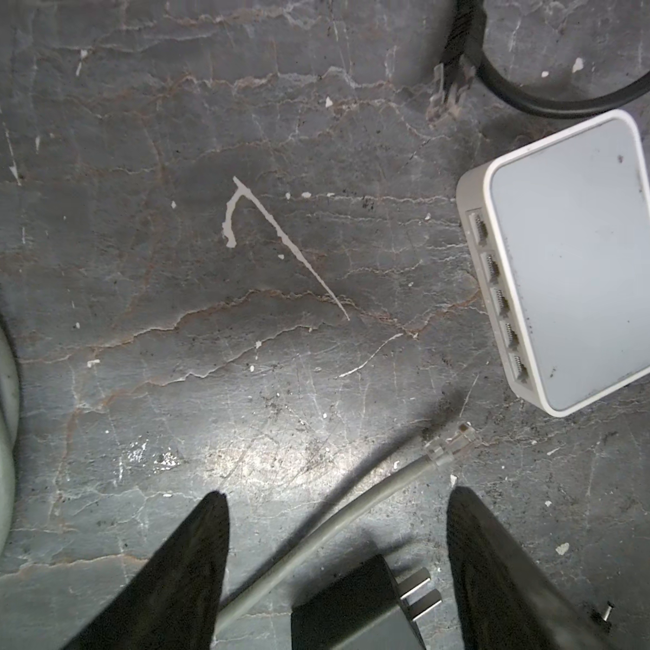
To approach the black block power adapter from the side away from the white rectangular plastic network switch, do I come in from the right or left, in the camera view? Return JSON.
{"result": "left"}
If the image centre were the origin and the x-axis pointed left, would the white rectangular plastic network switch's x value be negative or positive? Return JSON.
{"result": "negative"}
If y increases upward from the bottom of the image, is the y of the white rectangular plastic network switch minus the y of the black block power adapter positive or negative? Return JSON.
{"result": "positive"}
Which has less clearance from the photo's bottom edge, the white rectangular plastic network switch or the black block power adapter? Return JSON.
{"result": "the black block power adapter"}
